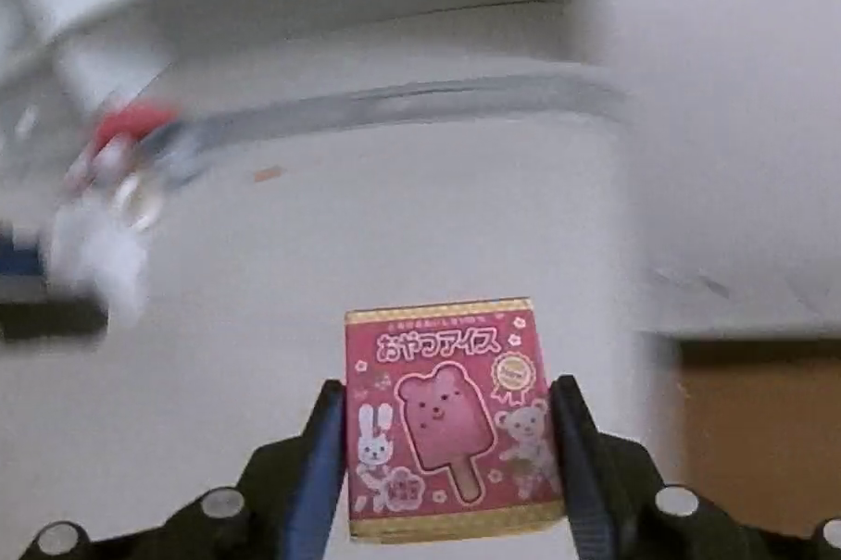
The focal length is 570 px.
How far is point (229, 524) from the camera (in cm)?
7.0
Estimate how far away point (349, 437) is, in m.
0.108
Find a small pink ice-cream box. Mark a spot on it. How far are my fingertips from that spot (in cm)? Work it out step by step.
Where the fingertips would meet: pixel (455, 419), depth ~ 12.9 cm
Small pink ice-cream box: pixel (449, 452), depth ~ 10.7 cm
Ahead = object depth - fingertip depth = 10.7 - 12.9 = -2.2 cm
Right of the fingertips ~ -0.1 cm
Down from the fingertips ~ 0.0 cm
Straight-line distance = sqrt(ahead**2 + right**2 + down**2) = sqrt((-2.2)**2 + (-0.1)**2 + 0.0**2) = 2.2 cm
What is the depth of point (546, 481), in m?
0.103
